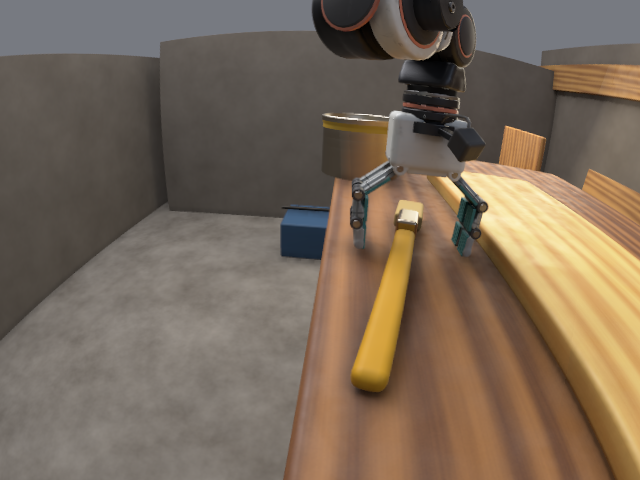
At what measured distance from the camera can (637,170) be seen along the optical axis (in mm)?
1162

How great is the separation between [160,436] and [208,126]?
2.079 m

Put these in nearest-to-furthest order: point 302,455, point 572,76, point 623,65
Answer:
1. point 302,455
2. point 623,65
3. point 572,76

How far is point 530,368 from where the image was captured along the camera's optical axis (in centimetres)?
21.9

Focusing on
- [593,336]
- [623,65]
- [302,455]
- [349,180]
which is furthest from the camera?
[623,65]

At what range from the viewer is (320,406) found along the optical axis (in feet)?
0.641

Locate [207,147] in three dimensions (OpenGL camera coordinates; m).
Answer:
(-0.855, 0.703, -2.342)

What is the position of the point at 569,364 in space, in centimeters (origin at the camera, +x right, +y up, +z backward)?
(20.0, -10.0, -19.9)

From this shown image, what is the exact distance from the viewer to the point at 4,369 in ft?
2.929

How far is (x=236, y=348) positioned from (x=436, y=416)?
1.202m

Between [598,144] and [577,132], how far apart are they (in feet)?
0.834

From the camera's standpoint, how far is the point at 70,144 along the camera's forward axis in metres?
1.491

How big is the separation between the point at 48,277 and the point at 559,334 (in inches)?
82.76

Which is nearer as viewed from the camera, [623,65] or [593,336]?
[593,336]

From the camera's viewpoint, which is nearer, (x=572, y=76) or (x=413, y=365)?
(x=413, y=365)

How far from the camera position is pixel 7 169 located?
3.461 feet

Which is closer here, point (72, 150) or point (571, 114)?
point (72, 150)

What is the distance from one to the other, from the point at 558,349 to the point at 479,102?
2.295 meters

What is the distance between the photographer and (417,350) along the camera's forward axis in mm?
245

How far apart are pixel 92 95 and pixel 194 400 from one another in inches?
73.43

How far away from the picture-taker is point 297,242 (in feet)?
6.318

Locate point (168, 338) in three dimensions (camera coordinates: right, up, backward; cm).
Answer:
(-65.1, -42.3, -127.3)

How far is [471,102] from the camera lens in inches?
79.89
